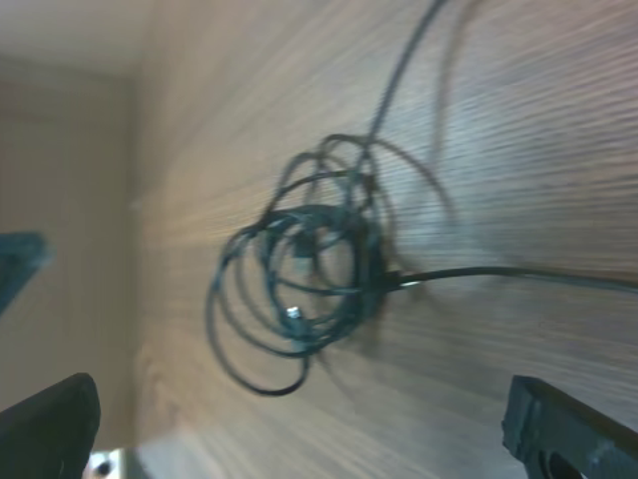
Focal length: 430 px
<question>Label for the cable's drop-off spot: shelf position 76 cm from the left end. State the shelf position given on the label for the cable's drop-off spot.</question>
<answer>The label gives a shelf position of 76 cm from the left end.</answer>
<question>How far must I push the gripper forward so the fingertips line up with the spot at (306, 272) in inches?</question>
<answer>8.0 inches.</answer>
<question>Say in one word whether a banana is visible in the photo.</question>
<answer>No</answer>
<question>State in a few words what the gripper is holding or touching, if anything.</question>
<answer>Nothing</answer>
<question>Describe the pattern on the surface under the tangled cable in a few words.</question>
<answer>Streaky wood grain</answer>
